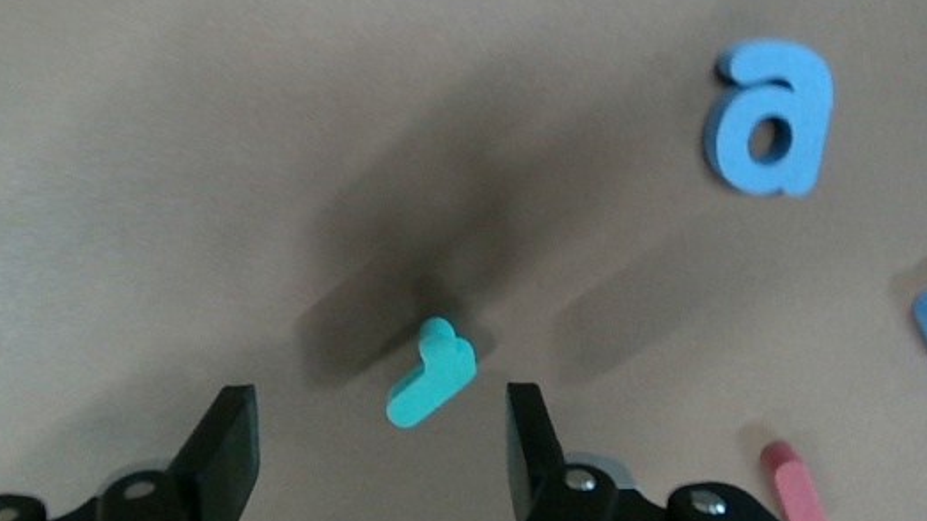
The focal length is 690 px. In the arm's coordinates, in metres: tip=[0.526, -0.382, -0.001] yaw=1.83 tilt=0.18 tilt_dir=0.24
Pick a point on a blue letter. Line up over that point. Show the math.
Blue letter: at (771, 119)
Spot straight below the gripper: (383, 410)
Offset right in the picture ≈ 0.090 m
Offset up in the picture ≈ 0.069 m
Picture right, in the arm's axes = (cos(yaw), sin(yaw)) = (cos(1.83), sin(1.83)) = (-0.256, 0.967)
Picture up, in the arm's axes = (-sin(yaw), cos(yaw)) = (-0.967, -0.256)
Move = offset right × picture right + offset up × picture up = 0.090 × (-0.256, 0.967) + 0.069 × (-0.967, -0.256) = (-0.090, 0.069) m
Target = tip + move = (0.526, -0.382) + (-0.090, 0.069) = (0.436, -0.313) m
Distance to move = √((-0.090)² + 0.069²) = 0.113 m
Lined up before the move (within 0.02 m)? 0.113 ≥ 0.02, so no
